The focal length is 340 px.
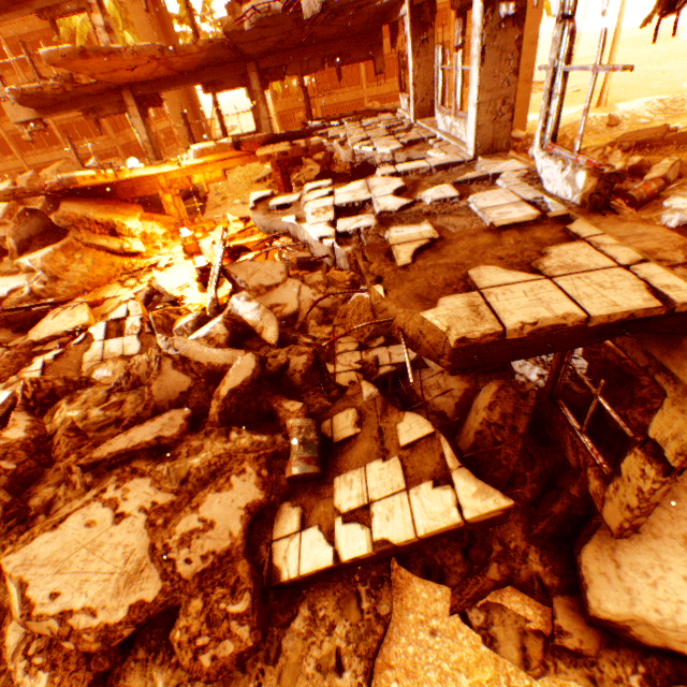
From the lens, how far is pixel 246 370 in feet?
19.4

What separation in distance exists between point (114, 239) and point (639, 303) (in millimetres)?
16204

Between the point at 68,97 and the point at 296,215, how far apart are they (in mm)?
14140

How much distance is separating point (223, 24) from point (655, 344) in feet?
42.7

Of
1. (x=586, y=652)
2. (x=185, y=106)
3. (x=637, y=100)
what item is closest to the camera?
(x=586, y=652)

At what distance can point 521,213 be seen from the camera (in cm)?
378

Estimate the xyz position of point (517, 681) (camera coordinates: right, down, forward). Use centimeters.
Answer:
(195, 378, 384)

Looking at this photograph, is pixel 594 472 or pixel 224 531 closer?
pixel 594 472

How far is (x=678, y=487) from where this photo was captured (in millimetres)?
4227

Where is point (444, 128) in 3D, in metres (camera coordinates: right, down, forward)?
(2.25, -4.77, 7.61)

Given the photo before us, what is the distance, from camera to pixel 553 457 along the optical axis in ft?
16.7

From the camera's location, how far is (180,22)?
81.5 feet

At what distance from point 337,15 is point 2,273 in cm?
1526

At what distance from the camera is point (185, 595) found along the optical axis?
13.7 ft

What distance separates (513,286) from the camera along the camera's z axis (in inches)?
108

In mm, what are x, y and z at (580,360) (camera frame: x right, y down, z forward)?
(3741, 263, 5430)

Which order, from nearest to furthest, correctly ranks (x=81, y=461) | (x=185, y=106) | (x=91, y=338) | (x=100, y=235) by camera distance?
(x=81, y=461) → (x=91, y=338) → (x=100, y=235) → (x=185, y=106)

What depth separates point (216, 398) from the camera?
5.76 metres

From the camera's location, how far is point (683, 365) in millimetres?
2545

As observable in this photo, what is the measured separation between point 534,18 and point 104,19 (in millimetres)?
24177

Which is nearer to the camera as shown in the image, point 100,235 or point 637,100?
point 100,235

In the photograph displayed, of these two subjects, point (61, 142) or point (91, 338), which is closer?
point (91, 338)

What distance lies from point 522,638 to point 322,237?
213 inches
